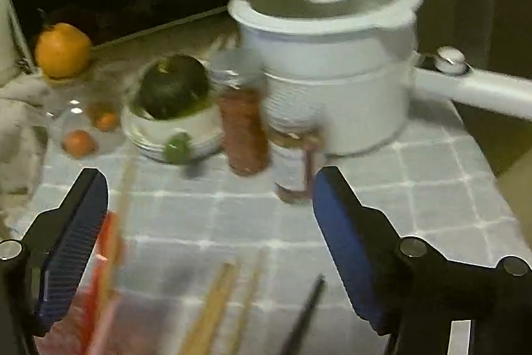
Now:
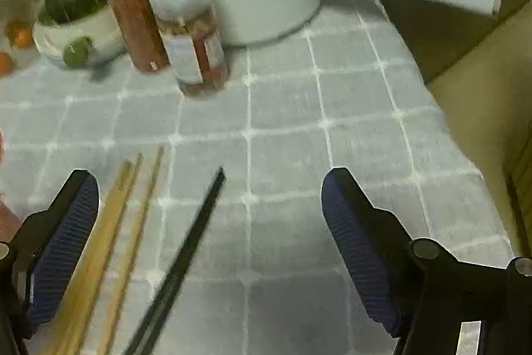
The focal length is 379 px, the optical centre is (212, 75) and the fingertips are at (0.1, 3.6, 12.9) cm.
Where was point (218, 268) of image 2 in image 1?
out of view
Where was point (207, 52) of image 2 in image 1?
[313, 164]
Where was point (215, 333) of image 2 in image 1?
out of view
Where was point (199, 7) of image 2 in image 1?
[312, 122]
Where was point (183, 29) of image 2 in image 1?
[295, 142]
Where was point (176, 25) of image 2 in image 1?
[287, 137]
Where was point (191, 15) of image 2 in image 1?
[305, 129]
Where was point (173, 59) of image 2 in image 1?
[278, 167]
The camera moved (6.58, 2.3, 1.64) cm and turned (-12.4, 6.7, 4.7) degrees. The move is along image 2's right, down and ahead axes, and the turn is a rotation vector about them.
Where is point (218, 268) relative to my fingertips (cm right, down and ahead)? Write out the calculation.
Match in image 1: out of view, so can't triangulate
Estimated depth ≈ 25.8 cm
Right of the camera ≈ 0.5 cm
Down from the camera ≈ 14.5 cm
Offset = (right, down, depth) - fingertips = (0.5, 14.5, 25.8) - (0.1, 3.6, 12.9) = (0.4, 10.9, 12.9) cm
Between the fingers? no
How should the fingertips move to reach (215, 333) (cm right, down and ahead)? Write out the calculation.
Match in image 1: out of view, so can't triangulate
Estimated depth ≈ 22.0 cm
Right of the camera ≈ 0.2 cm
Down from the camera ≈ 17.9 cm
Offset = (right, down, depth) - fingertips = (0.2, 17.9, 22.0) - (0.1, 3.6, 12.9) = (0.1, 14.3, 9.1) cm
Between the fingers? no
